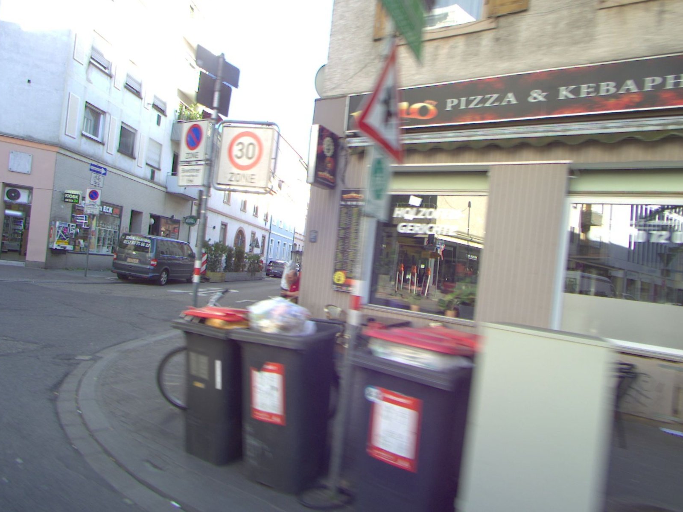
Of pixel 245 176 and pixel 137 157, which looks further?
pixel 137 157

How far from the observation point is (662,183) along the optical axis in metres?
5.45

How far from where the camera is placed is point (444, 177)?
22.7 feet

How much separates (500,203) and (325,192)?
9.60ft

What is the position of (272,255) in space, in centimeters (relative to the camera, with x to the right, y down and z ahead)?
(-773, -2, 4662)

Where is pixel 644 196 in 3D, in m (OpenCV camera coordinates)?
(3.83, -0.72, 5.42)

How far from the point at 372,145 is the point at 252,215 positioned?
1458 inches

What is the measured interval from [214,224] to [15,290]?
1995 centimetres

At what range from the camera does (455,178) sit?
6.81m

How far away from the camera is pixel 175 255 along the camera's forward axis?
18.0 metres

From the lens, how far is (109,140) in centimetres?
1868

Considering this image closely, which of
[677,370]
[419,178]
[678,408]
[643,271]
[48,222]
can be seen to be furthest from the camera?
[48,222]

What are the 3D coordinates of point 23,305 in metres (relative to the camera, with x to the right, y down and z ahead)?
(-6.76, 1.01, 8.81)

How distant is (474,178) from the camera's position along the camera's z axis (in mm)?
6663

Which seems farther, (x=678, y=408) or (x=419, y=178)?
(x=419, y=178)

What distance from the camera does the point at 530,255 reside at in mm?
5757

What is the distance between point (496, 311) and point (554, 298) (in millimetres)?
752

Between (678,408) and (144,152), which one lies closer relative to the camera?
(678,408)

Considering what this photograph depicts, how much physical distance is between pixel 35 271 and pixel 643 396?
18.3 m

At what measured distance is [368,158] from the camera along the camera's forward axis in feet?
8.25

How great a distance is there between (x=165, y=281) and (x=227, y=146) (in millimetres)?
12847

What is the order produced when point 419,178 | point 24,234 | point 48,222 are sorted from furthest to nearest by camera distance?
point 24,234 → point 48,222 → point 419,178

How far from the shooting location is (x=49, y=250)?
1582 cm
